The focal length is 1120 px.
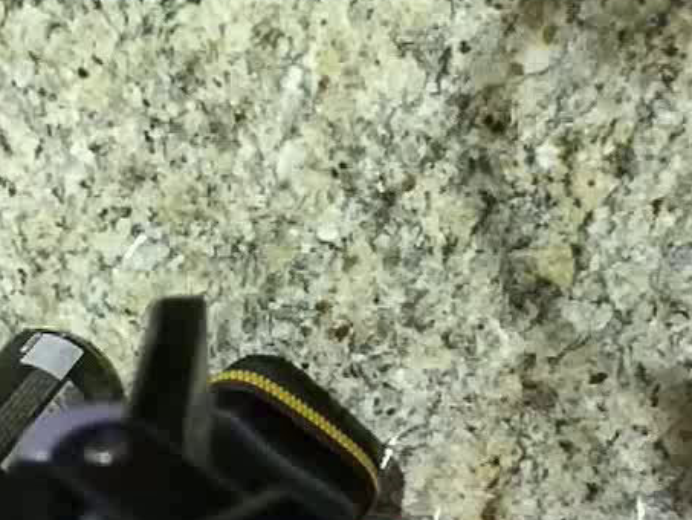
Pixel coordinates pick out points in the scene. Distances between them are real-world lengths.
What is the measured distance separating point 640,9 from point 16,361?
332 millimetres

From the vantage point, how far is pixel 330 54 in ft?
1.55

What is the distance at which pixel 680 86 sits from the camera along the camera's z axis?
1.466ft

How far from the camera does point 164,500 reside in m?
0.11

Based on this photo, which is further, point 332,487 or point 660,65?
point 332,487

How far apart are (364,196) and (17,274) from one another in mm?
190

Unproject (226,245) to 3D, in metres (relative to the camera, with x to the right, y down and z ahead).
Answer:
(-0.057, -0.007, 0.529)

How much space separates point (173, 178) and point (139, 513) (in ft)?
1.39

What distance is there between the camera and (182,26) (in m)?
0.48

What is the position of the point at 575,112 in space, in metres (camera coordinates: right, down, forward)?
(0.094, -0.061, 0.461)

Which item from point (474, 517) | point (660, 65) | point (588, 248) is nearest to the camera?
point (660, 65)

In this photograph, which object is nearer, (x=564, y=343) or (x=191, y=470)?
(x=191, y=470)

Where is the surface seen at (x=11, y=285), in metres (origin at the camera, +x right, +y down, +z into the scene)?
(-0.171, 0.013, 0.569)

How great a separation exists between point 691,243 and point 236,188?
201mm

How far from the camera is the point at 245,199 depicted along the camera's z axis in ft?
1.69

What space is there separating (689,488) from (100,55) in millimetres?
338

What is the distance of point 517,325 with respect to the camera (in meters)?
0.51

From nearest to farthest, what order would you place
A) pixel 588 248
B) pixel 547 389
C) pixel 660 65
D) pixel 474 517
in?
pixel 660 65 < pixel 588 248 < pixel 547 389 < pixel 474 517

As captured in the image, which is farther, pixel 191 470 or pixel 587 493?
pixel 587 493

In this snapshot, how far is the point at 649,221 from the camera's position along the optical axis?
47.6 centimetres

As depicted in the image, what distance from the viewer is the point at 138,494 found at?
108mm

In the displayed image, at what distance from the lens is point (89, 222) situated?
540 mm

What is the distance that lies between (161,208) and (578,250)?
0.19 m
